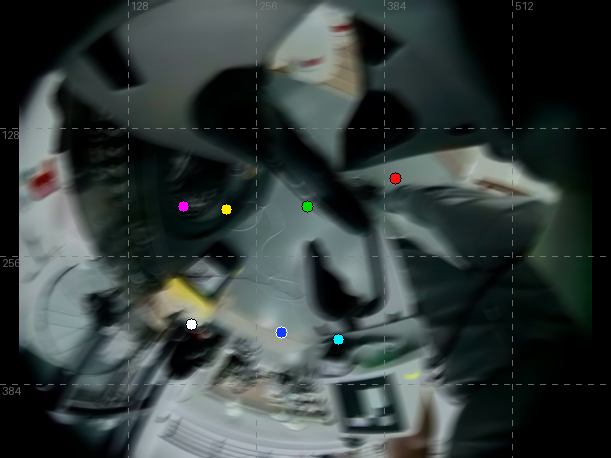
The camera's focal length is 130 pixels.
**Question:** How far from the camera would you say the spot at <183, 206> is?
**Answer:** I'd estimate 0.529 m.

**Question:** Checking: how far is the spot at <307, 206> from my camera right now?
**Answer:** 0.884 m.

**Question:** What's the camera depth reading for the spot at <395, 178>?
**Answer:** Its depth is about 0.741 m.

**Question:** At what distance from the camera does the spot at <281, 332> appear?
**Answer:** 1.702 m.

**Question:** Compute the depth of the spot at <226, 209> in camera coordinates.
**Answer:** Close to 0.521 m.

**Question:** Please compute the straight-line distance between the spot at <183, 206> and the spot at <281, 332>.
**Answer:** approx 1.999 m

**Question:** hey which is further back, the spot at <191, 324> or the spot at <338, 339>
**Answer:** The spot at <191, 324>, it's more distant.

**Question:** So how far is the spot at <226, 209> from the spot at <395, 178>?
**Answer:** It comes to 0.973 m.

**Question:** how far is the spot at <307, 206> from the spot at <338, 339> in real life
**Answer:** Roughly 0.823 m in a straight line.

